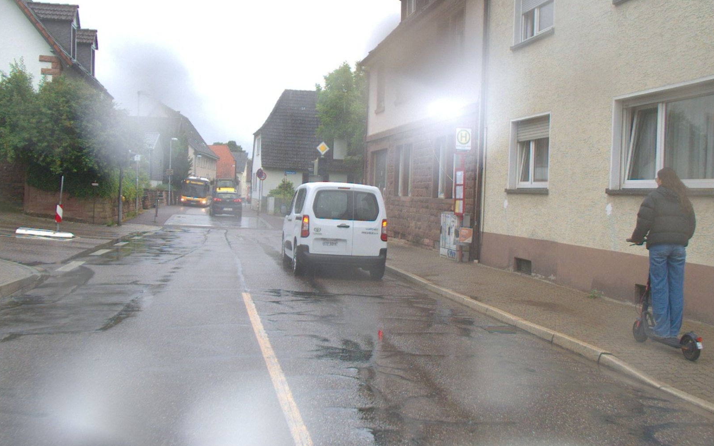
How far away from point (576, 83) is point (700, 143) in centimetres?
287

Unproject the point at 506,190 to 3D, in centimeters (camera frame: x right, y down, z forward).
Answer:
(322, -67, 1549)

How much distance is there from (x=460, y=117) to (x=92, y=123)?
15.2 meters

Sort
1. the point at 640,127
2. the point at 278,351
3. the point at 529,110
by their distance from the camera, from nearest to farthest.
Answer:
1. the point at 278,351
2. the point at 640,127
3. the point at 529,110

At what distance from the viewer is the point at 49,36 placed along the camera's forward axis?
28.2m

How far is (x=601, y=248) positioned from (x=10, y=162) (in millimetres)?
20091

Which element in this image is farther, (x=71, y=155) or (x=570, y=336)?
(x=71, y=155)

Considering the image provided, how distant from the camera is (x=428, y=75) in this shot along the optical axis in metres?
21.3

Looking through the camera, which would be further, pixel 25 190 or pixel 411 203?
pixel 25 190

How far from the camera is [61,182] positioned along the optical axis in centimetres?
2740

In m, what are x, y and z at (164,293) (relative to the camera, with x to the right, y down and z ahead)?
(-2.93, 1.02, 10.85)

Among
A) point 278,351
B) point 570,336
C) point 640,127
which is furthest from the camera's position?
point 640,127

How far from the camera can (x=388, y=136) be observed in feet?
83.0

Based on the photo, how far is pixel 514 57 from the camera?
50.0 ft

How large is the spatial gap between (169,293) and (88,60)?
28206 millimetres

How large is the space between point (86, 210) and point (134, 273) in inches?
631

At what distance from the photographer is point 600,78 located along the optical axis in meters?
11.9

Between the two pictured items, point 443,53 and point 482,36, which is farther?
point 443,53

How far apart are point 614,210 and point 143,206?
36.5 m

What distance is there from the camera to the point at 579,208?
41.0ft

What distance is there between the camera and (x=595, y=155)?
12.0 metres

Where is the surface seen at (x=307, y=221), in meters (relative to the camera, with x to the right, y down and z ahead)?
(-0.94, -0.03, 13.43)

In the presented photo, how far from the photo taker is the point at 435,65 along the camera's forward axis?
20.5 metres
